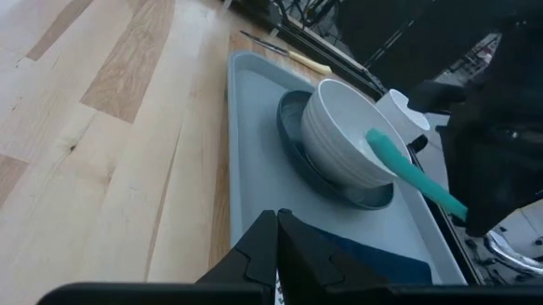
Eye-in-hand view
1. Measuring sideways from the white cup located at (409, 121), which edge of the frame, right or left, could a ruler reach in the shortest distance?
right
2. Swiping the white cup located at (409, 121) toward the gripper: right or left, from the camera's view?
left
